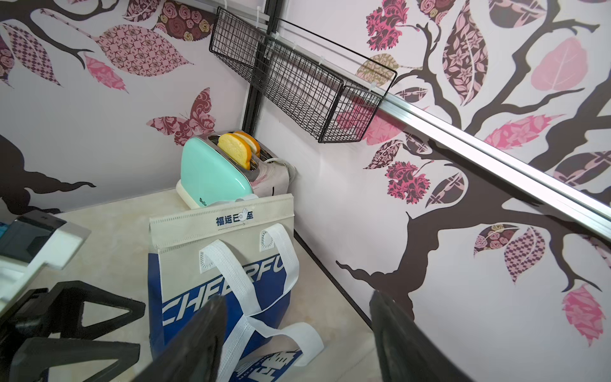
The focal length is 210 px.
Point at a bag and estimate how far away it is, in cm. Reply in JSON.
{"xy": [221, 250], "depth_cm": 24.3}
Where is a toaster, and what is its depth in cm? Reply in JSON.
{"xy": [215, 179], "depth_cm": 49.4}
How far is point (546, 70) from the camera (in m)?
0.282
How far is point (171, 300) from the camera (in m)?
0.227
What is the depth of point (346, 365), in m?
0.436
